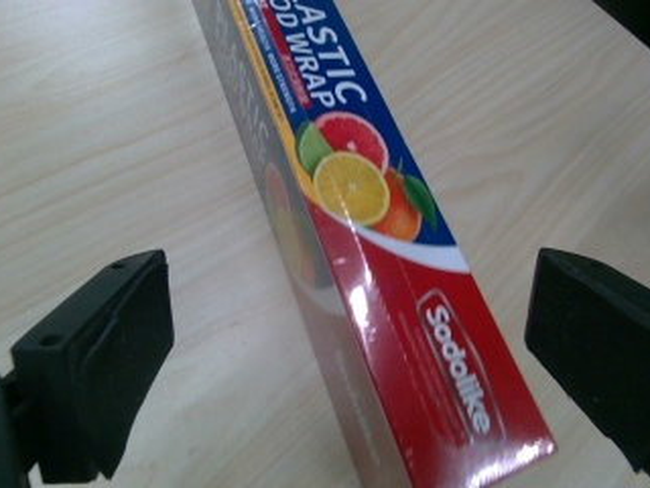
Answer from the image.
Query: Of the spot at column 350, row 165 and the spot at column 252, row 116, is the latter farther from the camera?
A. Yes B. No
Result: A.
Query: Distance of the spot at column 421, row 149 from the lens?
A. 9.9 inches B. 5.0 inches C. 19.3 inches
Result: A.
Query: What's the range from the camera to the spot at column 39, row 188?
A. 3.4 inches B. 7.5 inches C. 16.4 inches
Result: B.
Query: Distance of the spot at column 265, row 247 from the lens?
A. 8.1 inches B. 5.8 inches
Result: A.
Query: So is the spot at column 358, row 153 further from the camera than 3.8 inches, would you say?
A. No B. Yes
Result: B.
